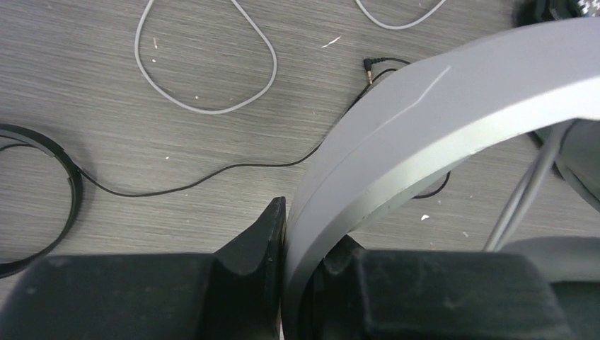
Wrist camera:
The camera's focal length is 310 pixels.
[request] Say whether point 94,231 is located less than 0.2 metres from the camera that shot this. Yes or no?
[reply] no
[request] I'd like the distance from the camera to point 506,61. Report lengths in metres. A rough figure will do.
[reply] 0.07 metres from the camera.
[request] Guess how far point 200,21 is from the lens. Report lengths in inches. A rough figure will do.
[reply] The camera is 12 inches from point 200,21.
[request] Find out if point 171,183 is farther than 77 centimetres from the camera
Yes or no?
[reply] no
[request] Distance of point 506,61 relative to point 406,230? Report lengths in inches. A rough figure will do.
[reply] Estimated: 14 inches.
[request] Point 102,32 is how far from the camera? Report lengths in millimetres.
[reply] About 306 millimetres.
